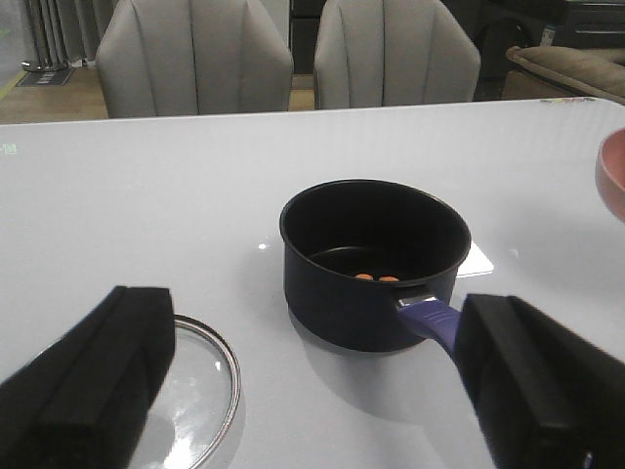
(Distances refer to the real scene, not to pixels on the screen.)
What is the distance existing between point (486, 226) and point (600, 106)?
2.063 ft

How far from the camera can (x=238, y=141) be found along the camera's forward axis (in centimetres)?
78.9

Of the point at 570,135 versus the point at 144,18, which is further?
the point at 144,18

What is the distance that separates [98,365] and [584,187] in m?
0.756

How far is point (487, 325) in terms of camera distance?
9.2 cm

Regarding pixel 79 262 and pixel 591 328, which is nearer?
pixel 591 328

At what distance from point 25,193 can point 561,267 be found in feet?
2.128

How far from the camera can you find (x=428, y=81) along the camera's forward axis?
54.22 inches

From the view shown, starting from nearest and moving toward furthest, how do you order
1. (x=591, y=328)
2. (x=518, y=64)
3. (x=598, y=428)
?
(x=598, y=428) → (x=591, y=328) → (x=518, y=64)

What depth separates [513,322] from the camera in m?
0.093

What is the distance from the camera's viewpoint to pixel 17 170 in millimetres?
668

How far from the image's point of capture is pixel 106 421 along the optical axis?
6.8 centimetres

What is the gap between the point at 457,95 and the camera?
1.353 meters

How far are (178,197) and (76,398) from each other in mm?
578

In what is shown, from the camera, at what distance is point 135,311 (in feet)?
0.290

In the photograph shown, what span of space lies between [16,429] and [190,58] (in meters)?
1.314

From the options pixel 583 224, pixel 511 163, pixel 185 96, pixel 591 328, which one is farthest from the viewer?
pixel 185 96

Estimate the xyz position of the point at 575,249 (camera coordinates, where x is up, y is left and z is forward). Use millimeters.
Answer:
(-42, -301, 555)

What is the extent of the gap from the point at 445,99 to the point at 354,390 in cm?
114.6

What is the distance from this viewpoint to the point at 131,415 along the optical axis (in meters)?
0.078

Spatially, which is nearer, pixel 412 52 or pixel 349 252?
pixel 349 252

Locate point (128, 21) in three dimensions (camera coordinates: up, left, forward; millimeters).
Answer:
(458, 444, 1159)

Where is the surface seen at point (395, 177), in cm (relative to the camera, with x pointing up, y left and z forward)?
(5.2, -12.2, 70.5)
